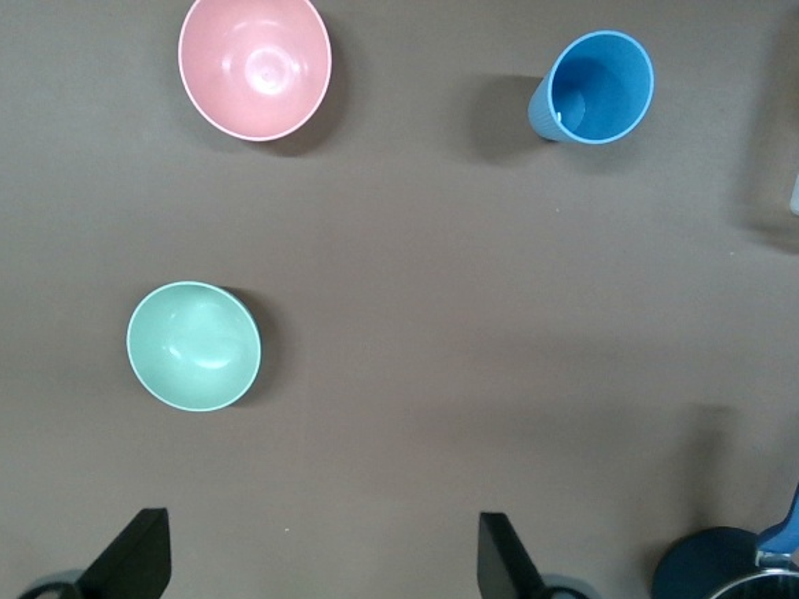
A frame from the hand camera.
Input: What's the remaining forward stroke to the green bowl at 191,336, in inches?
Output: 16.3 in
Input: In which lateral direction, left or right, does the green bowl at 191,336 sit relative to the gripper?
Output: left
